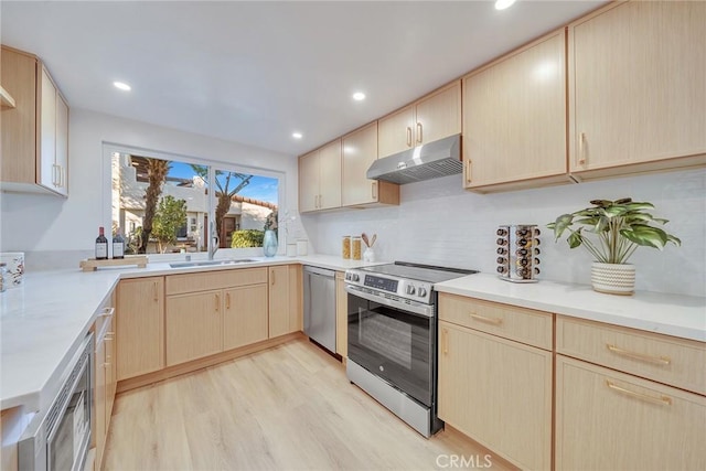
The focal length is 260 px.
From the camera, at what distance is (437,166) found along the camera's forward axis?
1.96 m

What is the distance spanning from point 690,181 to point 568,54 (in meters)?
0.84

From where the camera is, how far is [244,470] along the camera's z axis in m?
1.37

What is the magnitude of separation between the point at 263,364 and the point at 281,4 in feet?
8.60

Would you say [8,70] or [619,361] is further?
[8,70]

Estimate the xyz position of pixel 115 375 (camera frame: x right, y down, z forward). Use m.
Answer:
(-1.61, 0.95, 1.80)

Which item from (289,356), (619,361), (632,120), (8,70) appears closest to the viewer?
(619,361)

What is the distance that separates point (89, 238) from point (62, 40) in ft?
5.00

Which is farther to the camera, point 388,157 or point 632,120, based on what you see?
point 388,157

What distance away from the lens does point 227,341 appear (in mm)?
2455

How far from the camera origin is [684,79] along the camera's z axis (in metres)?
1.08

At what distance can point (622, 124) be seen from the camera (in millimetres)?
1213

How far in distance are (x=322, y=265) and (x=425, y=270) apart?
0.99 metres

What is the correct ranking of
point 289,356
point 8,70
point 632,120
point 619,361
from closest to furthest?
point 619,361 → point 632,120 → point 8,70 → point 289,356

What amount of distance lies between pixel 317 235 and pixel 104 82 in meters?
2.51

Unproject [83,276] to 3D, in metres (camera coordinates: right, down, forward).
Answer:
(-1.88, 0.28, 1.84)

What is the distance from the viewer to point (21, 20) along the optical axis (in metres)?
1.32

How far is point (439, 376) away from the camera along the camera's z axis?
158 cm

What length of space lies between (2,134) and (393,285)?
2.47 meters

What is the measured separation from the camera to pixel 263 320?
2668 mm

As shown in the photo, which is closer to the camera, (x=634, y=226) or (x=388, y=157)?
(x=634, y=226)

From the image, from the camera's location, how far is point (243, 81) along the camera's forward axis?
185 centimetres

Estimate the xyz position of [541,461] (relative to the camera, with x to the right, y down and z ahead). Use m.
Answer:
(0.85, 1.02, 1.19)
